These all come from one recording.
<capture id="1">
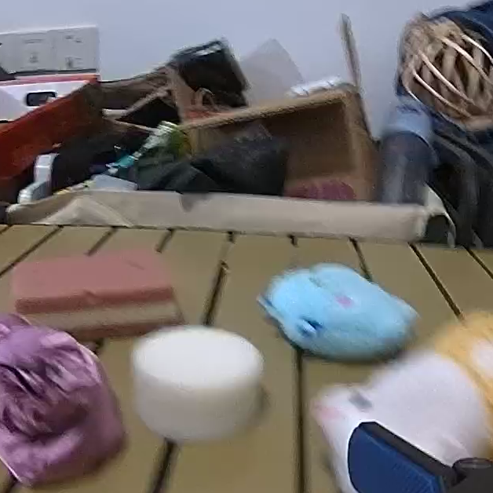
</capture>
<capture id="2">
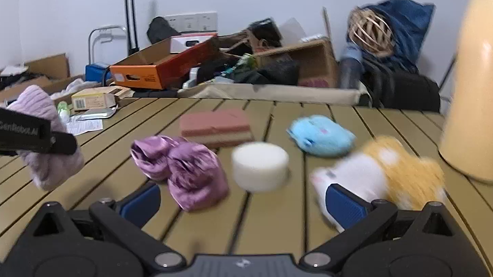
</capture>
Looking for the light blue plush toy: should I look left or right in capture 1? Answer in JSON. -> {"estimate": "right"}
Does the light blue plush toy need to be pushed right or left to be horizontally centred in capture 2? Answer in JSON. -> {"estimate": "left"}
